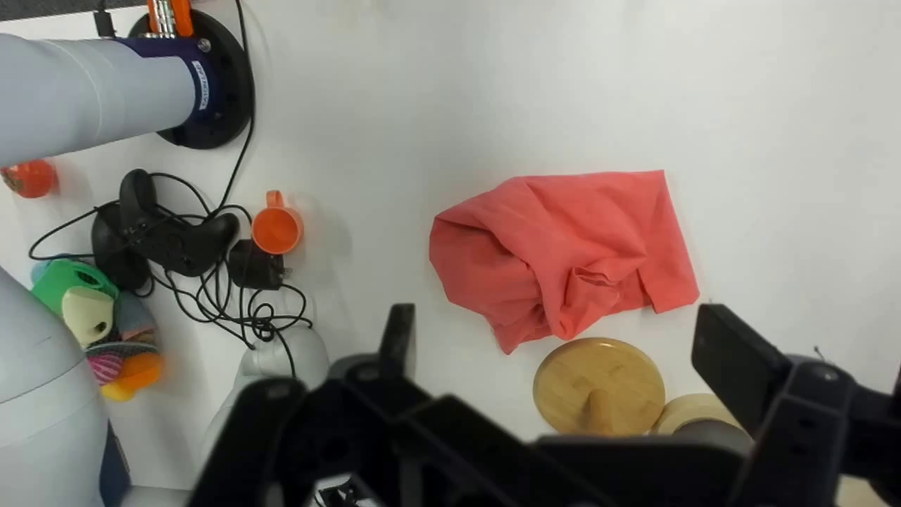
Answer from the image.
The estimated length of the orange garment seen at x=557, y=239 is 26 cm.
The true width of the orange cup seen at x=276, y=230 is 6 cm.
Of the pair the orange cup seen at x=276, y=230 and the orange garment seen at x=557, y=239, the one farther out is the orange cup.
